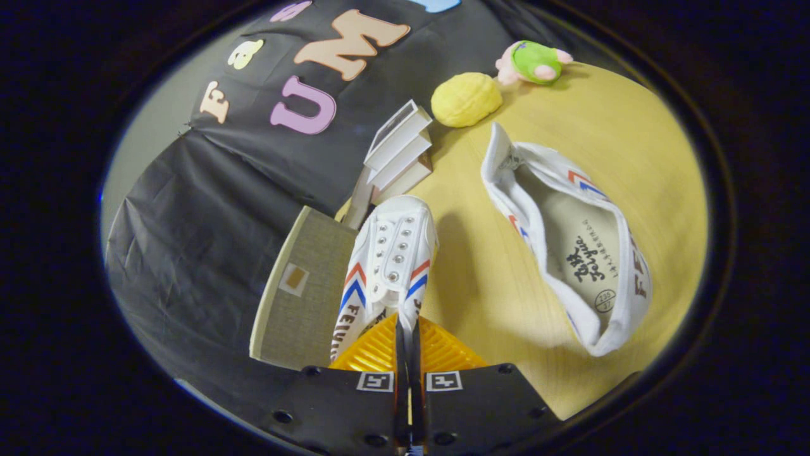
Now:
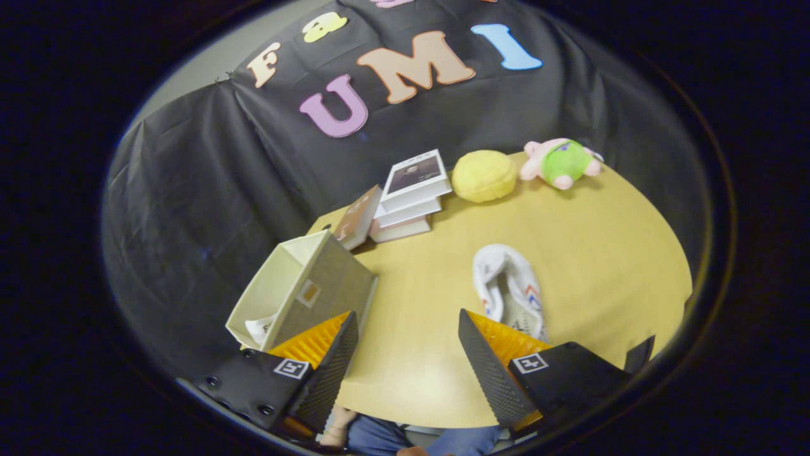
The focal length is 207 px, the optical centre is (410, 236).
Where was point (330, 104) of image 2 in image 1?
[296, 107]
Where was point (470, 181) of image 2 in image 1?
[447, 103]
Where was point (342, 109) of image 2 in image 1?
[308, 106]
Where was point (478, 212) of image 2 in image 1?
[477, 133]
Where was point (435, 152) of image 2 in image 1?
[410, 101]
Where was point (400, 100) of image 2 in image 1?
[355, 74]
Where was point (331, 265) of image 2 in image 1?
[318, 241]
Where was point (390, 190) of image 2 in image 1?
[372, 148]
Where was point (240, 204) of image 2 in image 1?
[257, 227]
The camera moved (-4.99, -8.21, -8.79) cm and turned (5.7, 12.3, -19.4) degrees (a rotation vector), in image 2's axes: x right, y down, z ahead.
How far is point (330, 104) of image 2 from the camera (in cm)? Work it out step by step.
In image 1: (296, 107)
Lens distortion: too large to triangulate
Estimated depth ≈ 73.2 cm
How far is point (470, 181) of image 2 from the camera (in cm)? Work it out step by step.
In image 1: (447, 103)
Lens distortion: too large to triangulate
Estimated depth ≈ 45.0 cm
